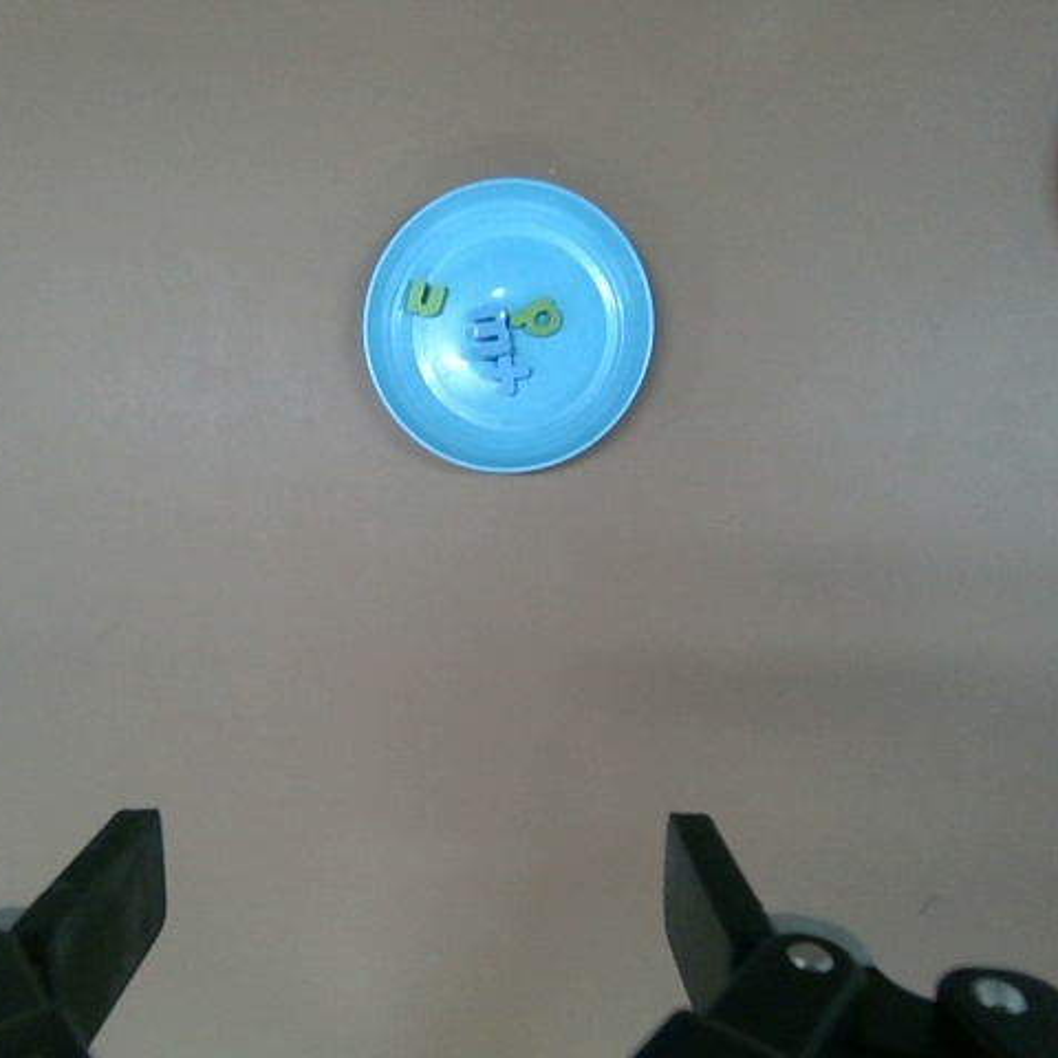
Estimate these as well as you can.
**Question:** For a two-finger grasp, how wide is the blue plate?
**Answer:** Somewhere near 200 mm.

